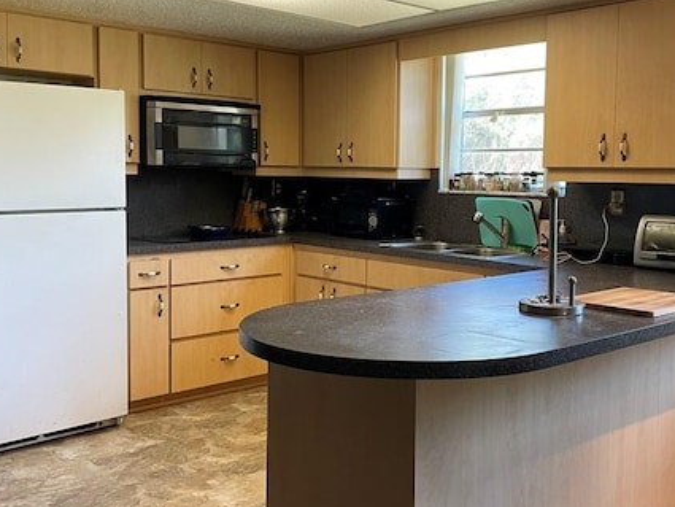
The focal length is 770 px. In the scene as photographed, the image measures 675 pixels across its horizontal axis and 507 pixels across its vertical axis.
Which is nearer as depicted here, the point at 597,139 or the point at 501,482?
the point at 501,482

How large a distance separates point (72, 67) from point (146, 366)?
61.9 inches

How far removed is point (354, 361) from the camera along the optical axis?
166cm

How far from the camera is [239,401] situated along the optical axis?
4371mm

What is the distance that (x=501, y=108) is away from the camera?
4.22 m

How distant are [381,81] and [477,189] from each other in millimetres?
825

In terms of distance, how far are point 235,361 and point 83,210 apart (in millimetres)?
1298

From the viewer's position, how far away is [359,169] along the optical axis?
15.0 feet

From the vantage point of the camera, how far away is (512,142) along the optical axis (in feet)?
13.7

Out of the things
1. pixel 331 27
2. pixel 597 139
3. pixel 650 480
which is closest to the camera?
pixel 650 480

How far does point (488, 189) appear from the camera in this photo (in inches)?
167

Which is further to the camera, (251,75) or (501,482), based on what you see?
(251,75)

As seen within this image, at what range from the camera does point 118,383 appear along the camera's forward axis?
153 inches

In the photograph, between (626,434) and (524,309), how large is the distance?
57cm

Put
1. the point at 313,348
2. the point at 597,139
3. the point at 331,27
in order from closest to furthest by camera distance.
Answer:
the point at 313,348 → the point at 597,139 → the point at 331,27

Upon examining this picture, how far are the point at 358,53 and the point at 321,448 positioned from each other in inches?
117

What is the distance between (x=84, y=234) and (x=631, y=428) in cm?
254

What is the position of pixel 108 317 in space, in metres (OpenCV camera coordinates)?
(-1.10, 0.30, 3.80)

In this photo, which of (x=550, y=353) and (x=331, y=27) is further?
(x=331, y=27)

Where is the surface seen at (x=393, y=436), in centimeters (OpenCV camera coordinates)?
(13, 44, 186)

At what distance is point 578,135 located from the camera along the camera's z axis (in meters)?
3.35

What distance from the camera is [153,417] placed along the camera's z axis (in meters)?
4.10

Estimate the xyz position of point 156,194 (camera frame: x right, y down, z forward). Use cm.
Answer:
(-108, -36, 468)
